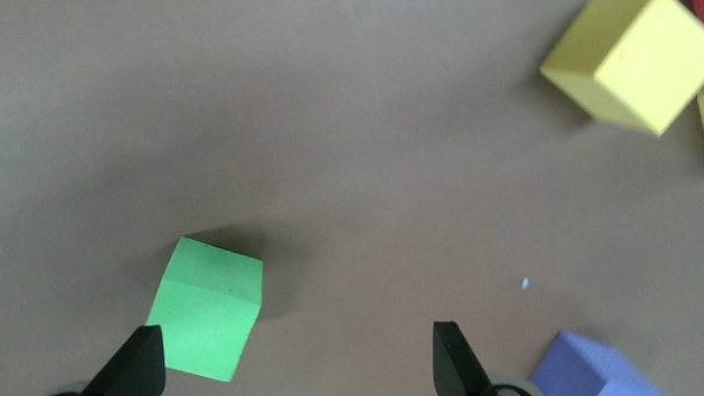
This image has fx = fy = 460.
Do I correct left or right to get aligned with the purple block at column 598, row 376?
right
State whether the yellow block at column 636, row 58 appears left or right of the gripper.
right
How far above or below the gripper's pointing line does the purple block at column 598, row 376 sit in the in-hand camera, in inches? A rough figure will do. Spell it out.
five inches down
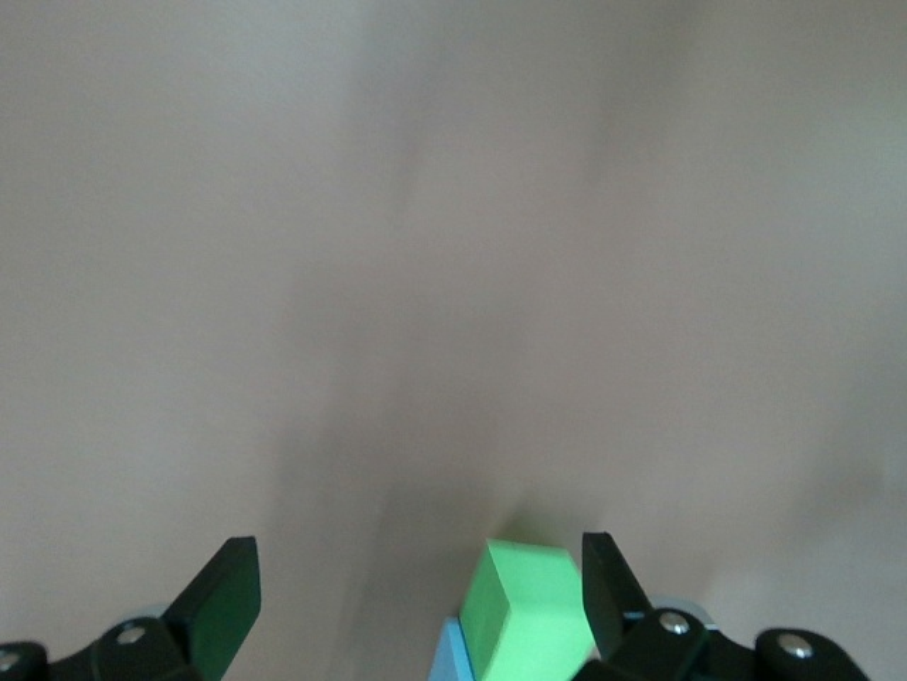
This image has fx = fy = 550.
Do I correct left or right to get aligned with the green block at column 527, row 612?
right
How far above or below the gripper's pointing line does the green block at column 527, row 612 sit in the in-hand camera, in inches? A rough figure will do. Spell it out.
four inches down
